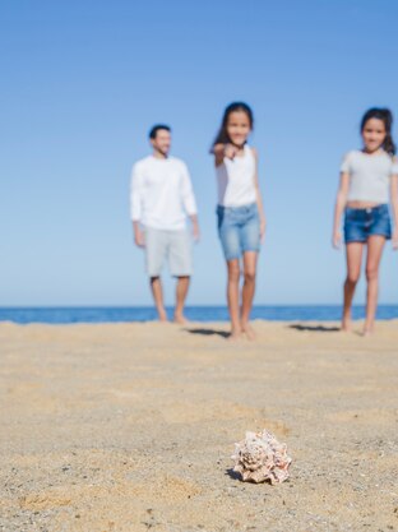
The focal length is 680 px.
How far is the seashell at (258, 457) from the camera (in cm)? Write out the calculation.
Edge pixels: (231, 457), (291, 458)
Physical size ≈ 14.9 cm
Apparent size = √((291 − 231)² + (458 − 457)²) = 60 px
Depth = focal length × physical size ÷ apparent size = 680 × 14.9 ÷ 60 = 168.9 cm
